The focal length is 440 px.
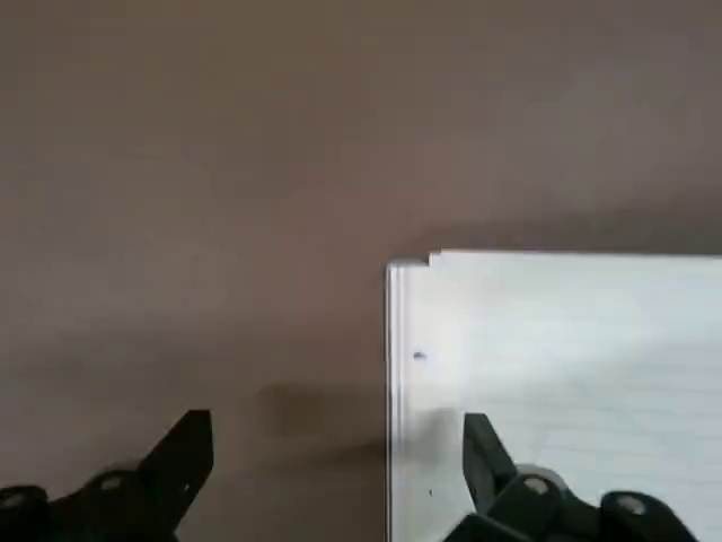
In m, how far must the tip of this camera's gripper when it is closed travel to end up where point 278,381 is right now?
0.033

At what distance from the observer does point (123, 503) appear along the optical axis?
0.292 ft

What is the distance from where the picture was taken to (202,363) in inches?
6.94

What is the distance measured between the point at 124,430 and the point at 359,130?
15.5 cm

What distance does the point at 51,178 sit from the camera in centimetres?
17.8

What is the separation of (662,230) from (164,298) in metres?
0.195

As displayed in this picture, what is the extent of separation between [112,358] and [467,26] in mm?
194

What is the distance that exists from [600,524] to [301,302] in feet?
0.388

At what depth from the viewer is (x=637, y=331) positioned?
0.523 ft

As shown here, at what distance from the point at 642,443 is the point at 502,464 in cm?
8.8

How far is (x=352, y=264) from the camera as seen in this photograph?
17.1cm

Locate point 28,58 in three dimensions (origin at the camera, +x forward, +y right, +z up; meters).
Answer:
(0.177, -0.136, 0.089)

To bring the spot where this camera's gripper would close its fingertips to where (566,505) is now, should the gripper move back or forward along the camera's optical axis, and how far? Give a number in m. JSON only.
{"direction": "back", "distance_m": 0.065}

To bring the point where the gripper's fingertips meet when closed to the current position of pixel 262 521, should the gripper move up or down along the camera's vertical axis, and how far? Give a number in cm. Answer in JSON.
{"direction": "down", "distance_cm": 4.8}

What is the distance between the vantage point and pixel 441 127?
16.8 centimetres

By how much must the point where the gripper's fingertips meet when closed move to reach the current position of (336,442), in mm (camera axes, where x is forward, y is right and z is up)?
(17, -2, -15)

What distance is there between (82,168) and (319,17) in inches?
4.47

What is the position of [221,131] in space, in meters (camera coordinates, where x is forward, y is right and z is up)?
(0.174, -0.056, 0.058)

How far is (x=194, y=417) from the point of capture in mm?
133

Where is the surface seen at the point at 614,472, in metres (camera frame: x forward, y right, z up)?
(0.162, 0.094, -0.073)

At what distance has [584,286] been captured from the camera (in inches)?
6.32

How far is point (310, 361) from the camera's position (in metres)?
0.173
